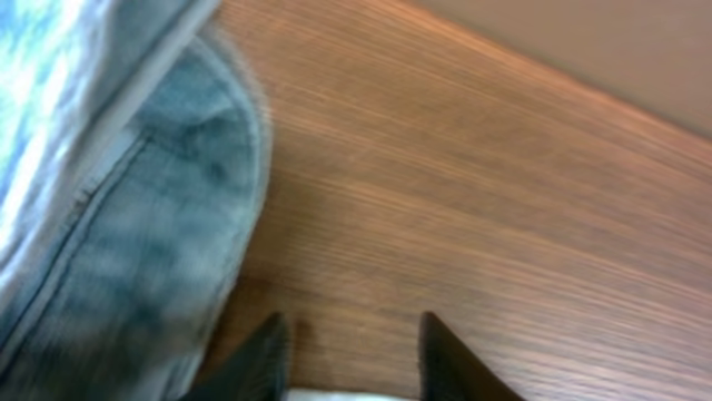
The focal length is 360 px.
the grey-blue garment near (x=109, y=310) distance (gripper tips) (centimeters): 6
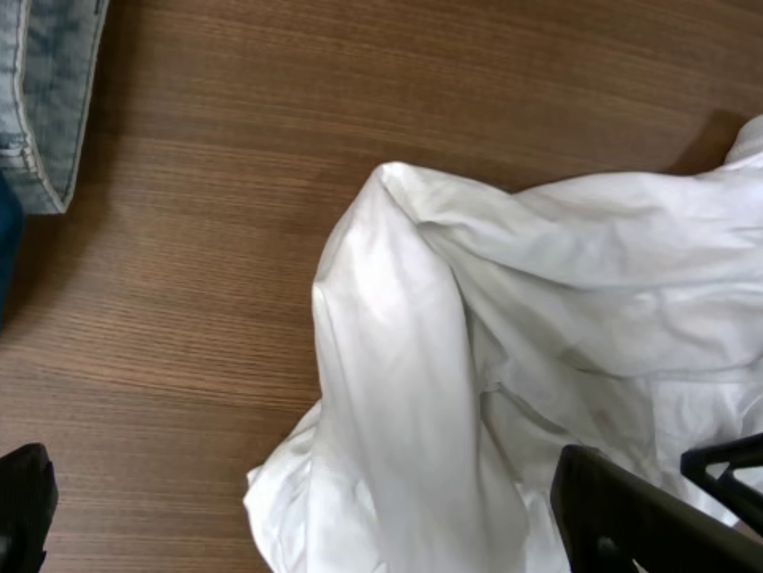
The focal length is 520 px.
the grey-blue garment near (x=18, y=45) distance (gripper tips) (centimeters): 20
